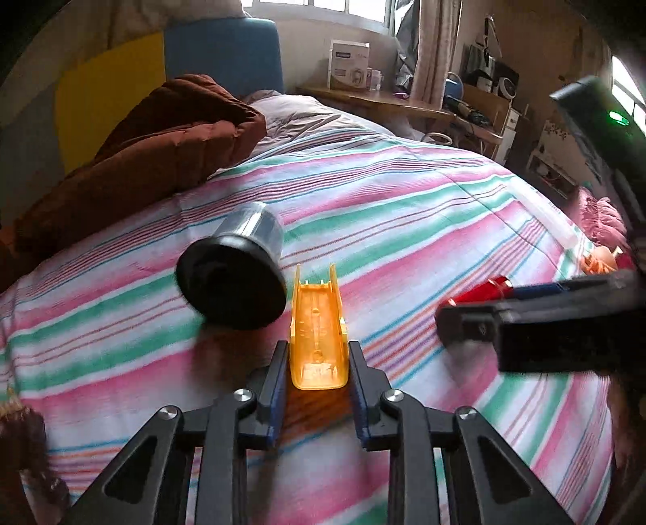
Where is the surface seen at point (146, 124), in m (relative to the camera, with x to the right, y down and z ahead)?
(-0.270, -0.248, 0.263)

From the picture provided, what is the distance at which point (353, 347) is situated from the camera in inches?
4.28

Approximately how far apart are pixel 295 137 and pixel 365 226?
0.28m

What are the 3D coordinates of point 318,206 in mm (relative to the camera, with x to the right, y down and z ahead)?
(1, -66, 212)

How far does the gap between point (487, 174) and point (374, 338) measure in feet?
1.33

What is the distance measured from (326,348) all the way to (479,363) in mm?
98

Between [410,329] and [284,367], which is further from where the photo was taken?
[410,329]

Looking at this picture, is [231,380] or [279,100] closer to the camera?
[231,380]

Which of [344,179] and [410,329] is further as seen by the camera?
[344,179]

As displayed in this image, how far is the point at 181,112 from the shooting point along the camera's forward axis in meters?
0.24

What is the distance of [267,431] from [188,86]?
15.86 inches

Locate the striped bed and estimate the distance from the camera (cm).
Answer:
[403, 210], 22.1 cm

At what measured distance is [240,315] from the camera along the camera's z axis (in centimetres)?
12.3

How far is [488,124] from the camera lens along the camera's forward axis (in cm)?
111.5

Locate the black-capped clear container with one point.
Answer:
(238,270)

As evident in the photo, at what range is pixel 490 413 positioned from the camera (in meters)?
0.10

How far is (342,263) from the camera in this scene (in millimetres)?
171

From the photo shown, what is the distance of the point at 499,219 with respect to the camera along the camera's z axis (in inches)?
9.41

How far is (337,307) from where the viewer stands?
0.419ft
